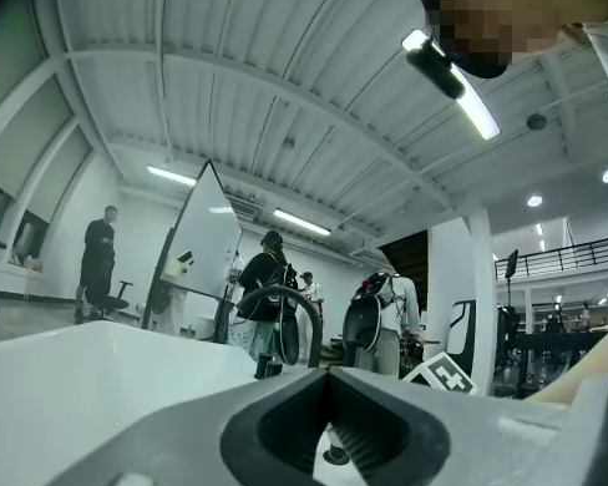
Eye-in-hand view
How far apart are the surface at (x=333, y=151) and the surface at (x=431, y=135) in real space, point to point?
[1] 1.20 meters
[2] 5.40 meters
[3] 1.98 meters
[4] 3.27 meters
[1] 1.20 meters

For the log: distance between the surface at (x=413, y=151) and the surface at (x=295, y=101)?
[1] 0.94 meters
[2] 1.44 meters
[2] 1.44 meters

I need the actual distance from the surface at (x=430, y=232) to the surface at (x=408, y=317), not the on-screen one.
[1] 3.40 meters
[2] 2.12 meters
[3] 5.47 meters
[2] 2.12 meters

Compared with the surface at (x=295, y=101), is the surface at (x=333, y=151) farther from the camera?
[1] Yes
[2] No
[1] Yes

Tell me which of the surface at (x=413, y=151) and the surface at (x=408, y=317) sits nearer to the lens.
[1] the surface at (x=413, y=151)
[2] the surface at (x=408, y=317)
[2] the surface at (x=408, y=317)

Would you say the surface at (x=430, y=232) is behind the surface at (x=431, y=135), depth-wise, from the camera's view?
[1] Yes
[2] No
[1] Yes

